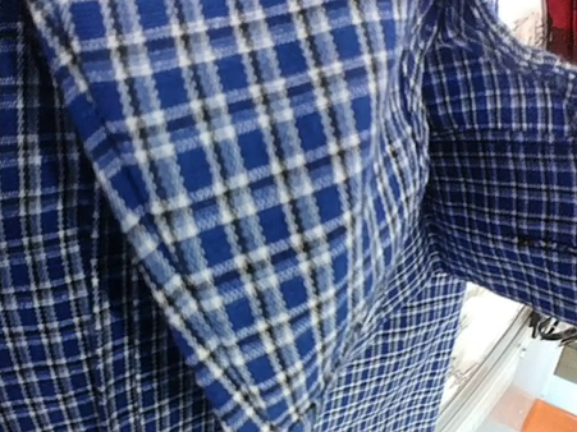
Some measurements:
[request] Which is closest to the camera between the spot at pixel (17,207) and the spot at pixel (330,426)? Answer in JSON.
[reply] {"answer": "spot at pixel (17,207)"}
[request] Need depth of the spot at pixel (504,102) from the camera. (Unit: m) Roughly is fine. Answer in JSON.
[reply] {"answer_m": 0.09}
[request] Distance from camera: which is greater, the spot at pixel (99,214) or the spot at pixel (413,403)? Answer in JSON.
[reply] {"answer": "spot at pixel (413,403)"}
